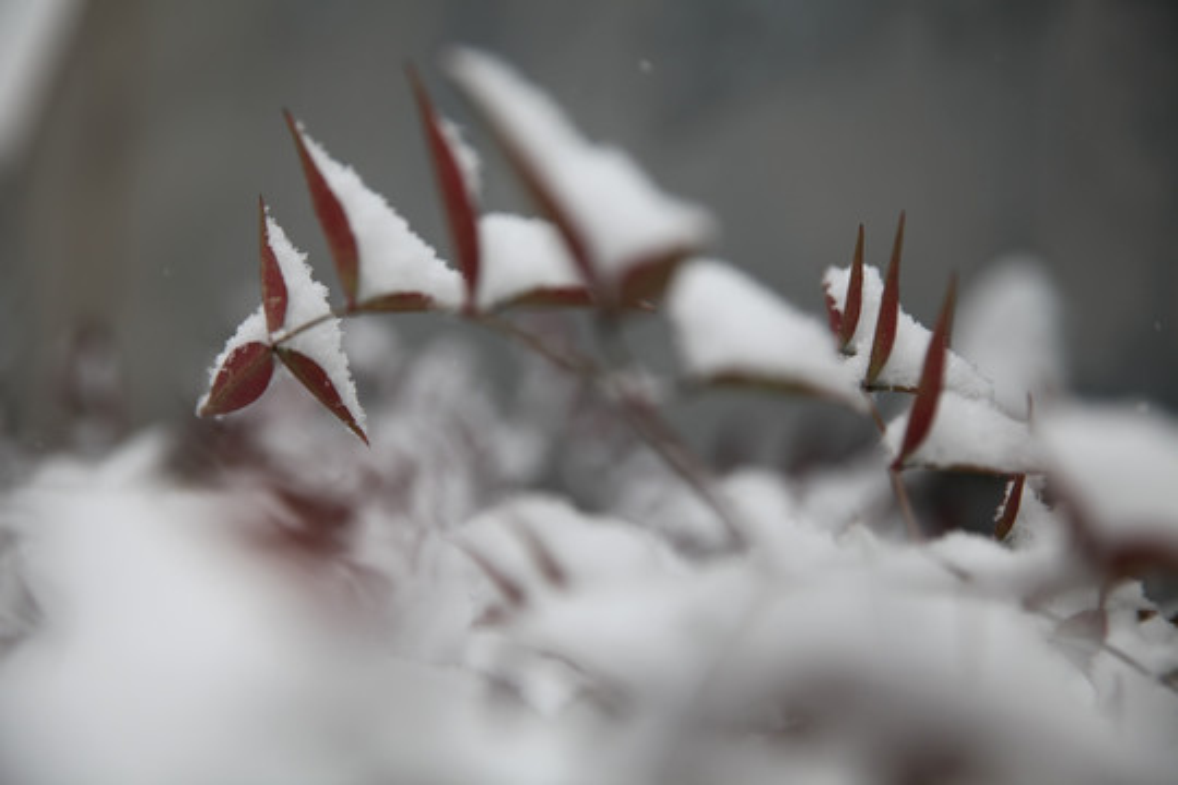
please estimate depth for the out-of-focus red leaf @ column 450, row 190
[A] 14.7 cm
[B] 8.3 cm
A
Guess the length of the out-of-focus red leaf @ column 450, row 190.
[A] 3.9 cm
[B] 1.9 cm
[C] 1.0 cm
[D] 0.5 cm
A
